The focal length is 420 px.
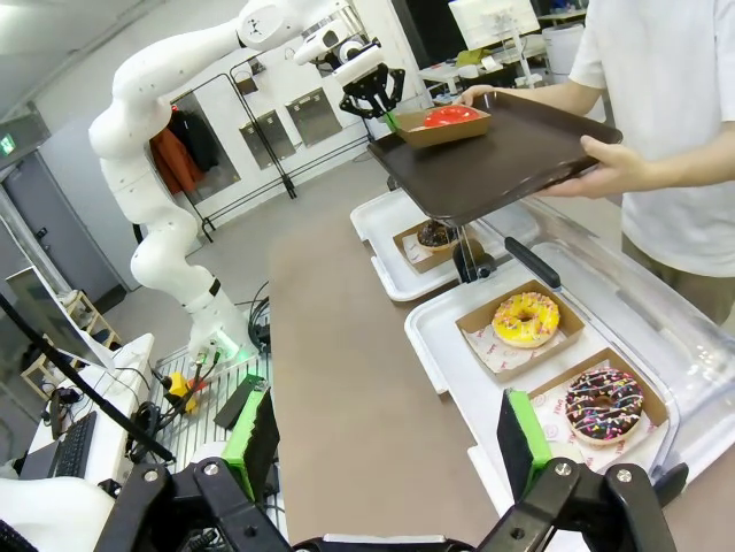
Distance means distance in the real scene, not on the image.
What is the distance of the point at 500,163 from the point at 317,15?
1.122 feet

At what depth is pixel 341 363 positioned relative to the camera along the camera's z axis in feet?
2.253

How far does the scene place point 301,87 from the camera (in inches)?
147.12

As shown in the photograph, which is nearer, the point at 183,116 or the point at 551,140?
the point at 551,140

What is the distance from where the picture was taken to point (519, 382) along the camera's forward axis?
504 mm

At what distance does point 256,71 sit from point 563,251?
12.419 feet

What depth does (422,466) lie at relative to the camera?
1.570 ft

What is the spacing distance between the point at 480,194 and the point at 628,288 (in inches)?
10.30

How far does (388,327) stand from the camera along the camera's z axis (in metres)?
0.710

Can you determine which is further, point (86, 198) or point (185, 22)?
point (86, 198)

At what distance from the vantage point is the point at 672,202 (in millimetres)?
522

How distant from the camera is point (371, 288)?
2.702 feet

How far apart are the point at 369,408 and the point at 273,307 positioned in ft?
1.361

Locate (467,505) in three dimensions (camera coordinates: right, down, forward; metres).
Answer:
(0.111, 0.246, 0.414)

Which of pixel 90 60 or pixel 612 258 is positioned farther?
pixel 90 60

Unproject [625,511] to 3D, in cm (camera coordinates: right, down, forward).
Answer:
(6.1, 5.4, 7.5)

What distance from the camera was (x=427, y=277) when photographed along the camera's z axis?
0.753m
